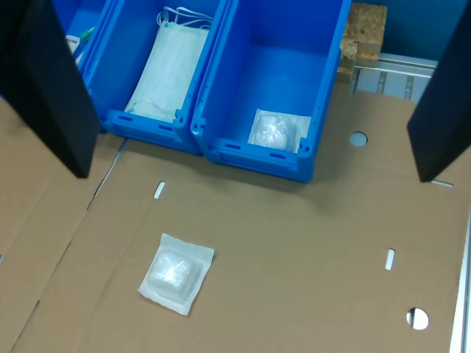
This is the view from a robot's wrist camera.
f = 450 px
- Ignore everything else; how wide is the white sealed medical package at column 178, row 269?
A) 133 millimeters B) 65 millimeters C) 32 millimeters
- B
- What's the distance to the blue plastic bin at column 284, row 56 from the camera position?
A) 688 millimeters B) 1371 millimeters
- A
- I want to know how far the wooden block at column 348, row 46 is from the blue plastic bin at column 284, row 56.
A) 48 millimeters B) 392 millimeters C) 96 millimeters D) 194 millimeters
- C
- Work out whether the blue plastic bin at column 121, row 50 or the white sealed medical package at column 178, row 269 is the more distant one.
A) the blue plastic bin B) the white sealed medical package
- A
